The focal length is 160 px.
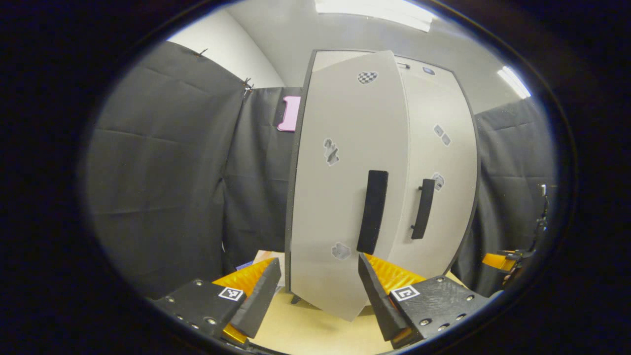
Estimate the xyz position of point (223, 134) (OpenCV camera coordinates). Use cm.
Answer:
(-69.0, -38.1, 98.3)

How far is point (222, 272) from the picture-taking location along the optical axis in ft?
2.858

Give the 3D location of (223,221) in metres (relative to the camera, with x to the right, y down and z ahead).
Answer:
(-0.685, 0.346, 0.983)

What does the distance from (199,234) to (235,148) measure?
0.757m

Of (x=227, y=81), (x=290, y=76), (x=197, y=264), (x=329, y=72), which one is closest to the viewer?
(x=329, y=72)

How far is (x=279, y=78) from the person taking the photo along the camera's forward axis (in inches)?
92.61

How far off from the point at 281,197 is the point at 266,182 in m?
0.157

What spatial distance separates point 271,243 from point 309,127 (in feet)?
3.094

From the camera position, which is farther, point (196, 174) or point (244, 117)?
point (244, 117)

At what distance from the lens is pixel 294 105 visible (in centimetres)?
107.8

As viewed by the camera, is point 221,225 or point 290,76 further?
point 290,76

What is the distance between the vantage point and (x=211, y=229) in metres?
0.870

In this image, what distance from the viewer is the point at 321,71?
0.379 metres

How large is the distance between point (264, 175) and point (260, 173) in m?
0.034

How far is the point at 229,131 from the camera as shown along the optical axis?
1.034 metres

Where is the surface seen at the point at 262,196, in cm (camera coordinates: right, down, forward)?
(-36.3, 12.8, 102.5)

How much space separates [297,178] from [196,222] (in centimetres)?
87.9

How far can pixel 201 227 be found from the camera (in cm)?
80.3

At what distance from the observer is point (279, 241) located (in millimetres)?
997

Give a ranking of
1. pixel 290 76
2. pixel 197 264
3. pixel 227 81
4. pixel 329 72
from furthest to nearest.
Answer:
1. pixel 290 76
2. pixel 227 81
3. pixel 197 264
4. pixel 329 72

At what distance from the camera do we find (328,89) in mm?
351

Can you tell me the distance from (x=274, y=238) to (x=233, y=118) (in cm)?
109.7
